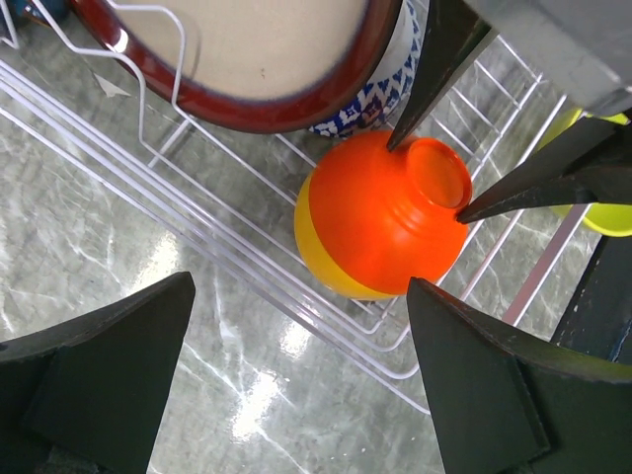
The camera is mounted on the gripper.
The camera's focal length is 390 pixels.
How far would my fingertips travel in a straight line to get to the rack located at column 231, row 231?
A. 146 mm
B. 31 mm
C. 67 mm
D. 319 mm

A

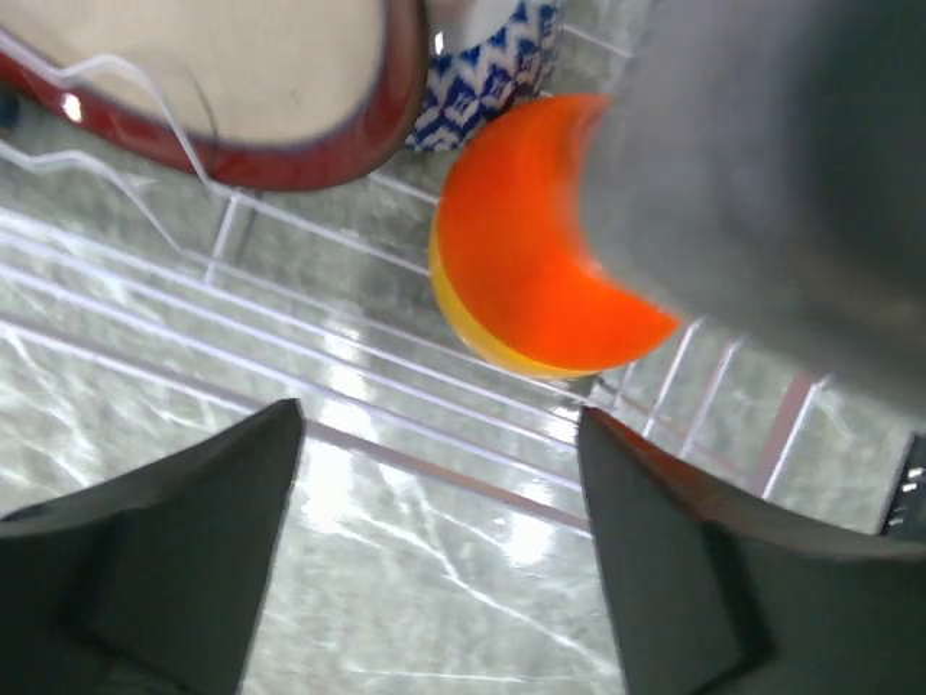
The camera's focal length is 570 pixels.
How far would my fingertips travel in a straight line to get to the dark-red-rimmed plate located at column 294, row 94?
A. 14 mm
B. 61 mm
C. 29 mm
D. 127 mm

D

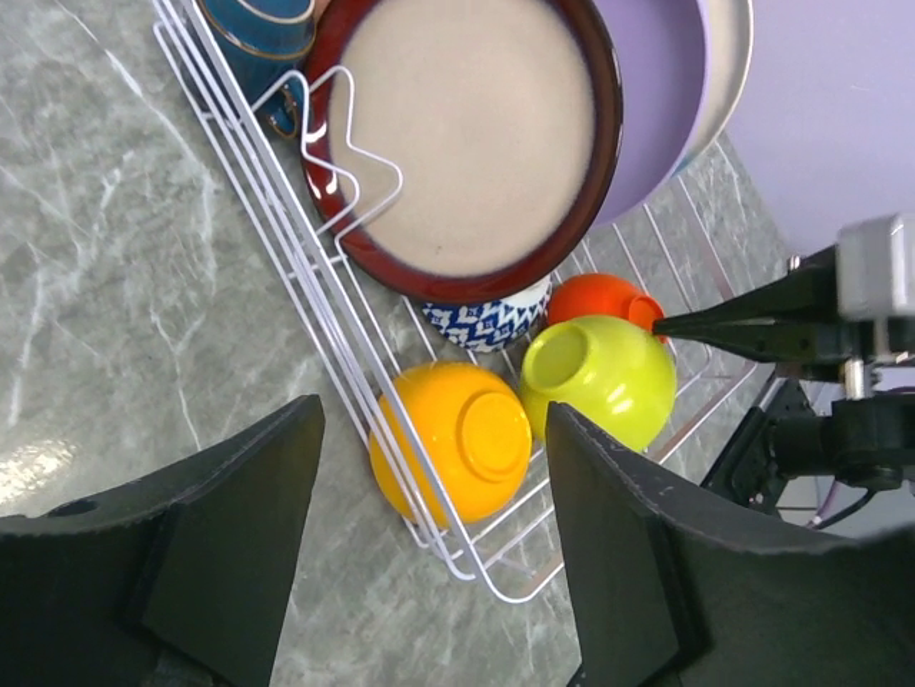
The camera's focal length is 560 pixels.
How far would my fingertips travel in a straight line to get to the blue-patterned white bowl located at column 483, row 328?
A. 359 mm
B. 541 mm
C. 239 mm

C

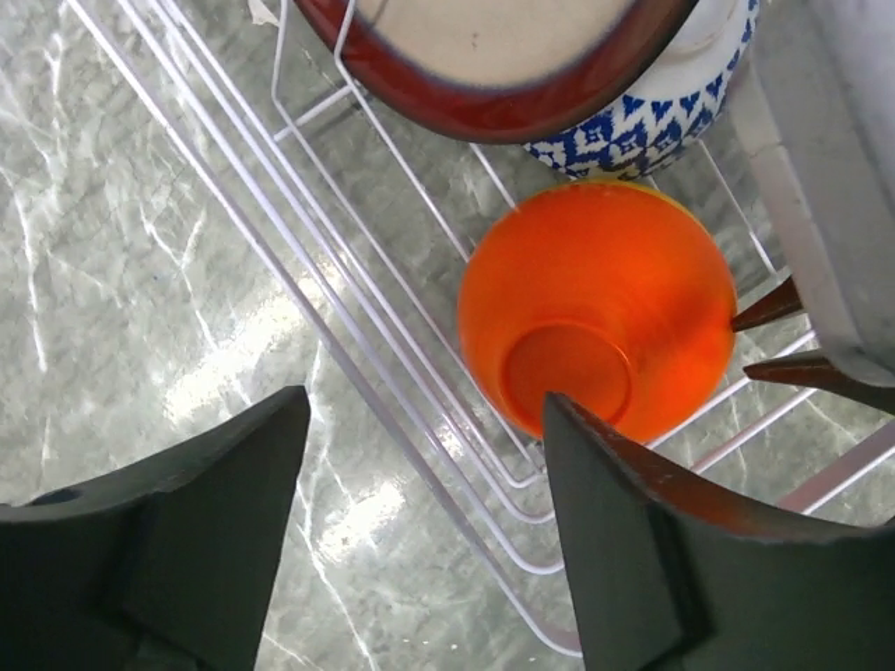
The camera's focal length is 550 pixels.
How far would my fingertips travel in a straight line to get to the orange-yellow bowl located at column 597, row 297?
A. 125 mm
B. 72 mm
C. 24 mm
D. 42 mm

B

